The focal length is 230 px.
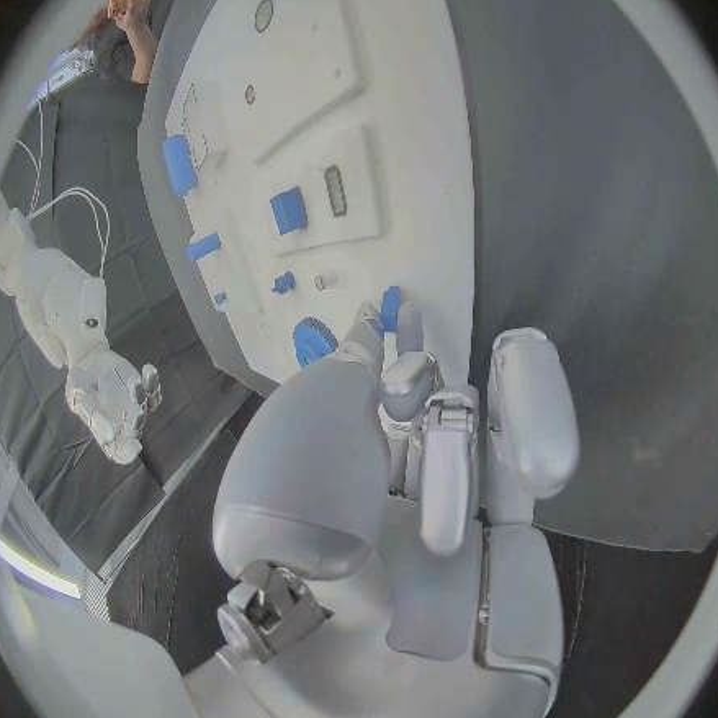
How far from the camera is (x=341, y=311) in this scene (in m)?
0.18

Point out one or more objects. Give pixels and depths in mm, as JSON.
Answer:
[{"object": "peg", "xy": [388, 308], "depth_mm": 125}]

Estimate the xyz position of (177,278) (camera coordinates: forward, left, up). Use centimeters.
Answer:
(47.4, 49.6, 17.8)

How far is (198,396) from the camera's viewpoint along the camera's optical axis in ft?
3.39

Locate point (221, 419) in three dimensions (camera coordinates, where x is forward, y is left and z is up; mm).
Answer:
(1211, 860, -297)

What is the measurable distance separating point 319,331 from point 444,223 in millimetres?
126

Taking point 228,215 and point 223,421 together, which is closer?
point 228,215

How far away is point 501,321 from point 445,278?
40 mm

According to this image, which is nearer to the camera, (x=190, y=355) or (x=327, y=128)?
(x=327, y=128)

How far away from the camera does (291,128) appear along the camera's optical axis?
113mm

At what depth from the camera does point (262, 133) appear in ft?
0.42

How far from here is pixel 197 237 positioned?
252 millimetres

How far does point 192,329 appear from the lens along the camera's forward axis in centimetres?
93.2

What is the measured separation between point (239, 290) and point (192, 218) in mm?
161

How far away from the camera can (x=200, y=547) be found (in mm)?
703

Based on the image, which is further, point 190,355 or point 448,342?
point 190,355

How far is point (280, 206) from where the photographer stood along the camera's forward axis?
128 mm

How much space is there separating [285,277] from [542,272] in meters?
0.19
